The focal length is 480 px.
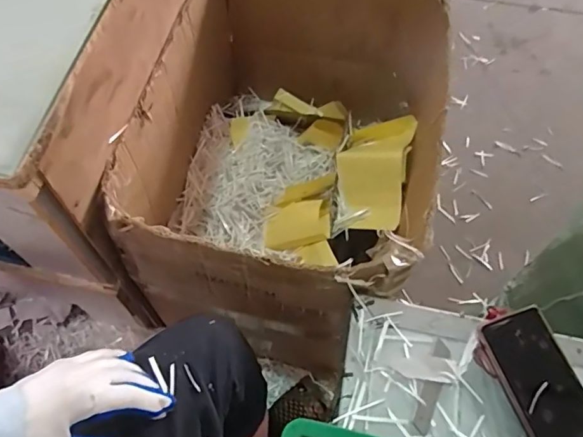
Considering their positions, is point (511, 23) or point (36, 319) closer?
point (36, 319)

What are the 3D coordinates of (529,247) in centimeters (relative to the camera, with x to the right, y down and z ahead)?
(57.3, 6.9, 118.9)

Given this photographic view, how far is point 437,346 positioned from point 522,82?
3.855ft

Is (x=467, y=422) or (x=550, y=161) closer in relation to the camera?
(x=467, y=422)

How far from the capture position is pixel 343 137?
94.0cm

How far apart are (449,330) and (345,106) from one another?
625mm

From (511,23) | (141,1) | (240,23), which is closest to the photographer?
(141,1)

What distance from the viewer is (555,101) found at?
1424 millimetres

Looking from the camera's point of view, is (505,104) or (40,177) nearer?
(40,177)

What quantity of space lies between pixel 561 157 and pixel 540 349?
0.954m

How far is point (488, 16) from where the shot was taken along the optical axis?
61.28 inches

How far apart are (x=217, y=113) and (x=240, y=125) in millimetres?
73

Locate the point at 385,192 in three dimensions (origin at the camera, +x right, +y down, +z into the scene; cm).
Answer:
(16.9, -4.7, 88.3)

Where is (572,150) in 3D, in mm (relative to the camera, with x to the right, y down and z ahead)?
(755, -185, 1335)

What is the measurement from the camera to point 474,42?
151.6 cm

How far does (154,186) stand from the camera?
755 mm

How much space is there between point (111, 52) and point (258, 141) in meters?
0.409

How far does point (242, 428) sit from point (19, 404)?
27.7cm

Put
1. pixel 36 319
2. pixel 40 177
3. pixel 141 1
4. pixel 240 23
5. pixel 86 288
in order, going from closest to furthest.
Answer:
pixel 40 177, pixel 141 1, pixel 86 288, pixel 240 23, pixel 36 319

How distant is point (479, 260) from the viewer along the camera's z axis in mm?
1171

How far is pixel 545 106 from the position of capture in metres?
1.414

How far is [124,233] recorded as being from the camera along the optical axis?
59.8cm

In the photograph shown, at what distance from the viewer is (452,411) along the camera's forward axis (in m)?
0.528
